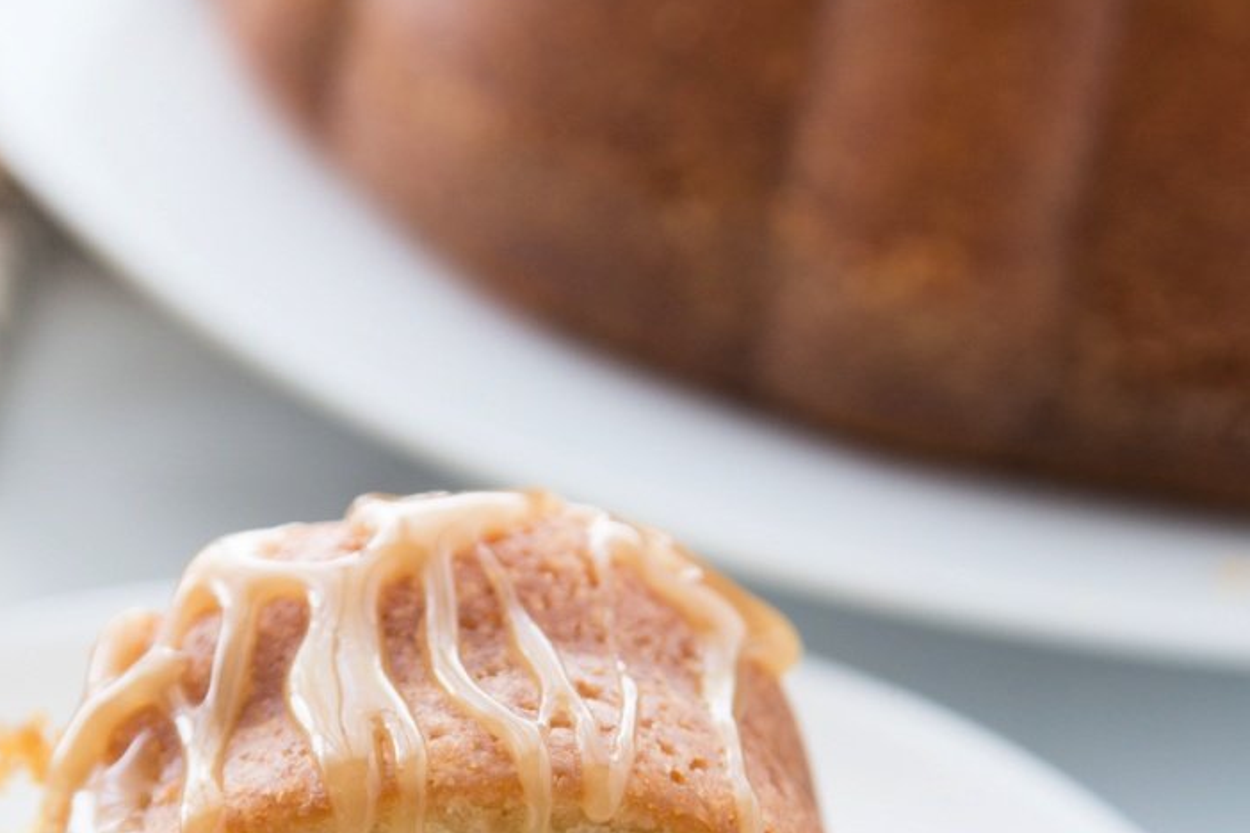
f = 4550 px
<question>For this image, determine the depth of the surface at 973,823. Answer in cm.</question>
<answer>Roughly 40.0 centimetres.</answer>
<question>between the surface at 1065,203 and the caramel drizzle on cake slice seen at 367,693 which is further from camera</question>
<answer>The surface at 1065,203 is farther.</answer>
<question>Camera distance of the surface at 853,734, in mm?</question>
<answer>Estimated at 409 millimetres.</answer>
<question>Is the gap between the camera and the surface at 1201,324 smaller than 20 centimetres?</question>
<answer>No</answer>
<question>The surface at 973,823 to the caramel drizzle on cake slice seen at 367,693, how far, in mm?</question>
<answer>85 millimetres or so.</answer>
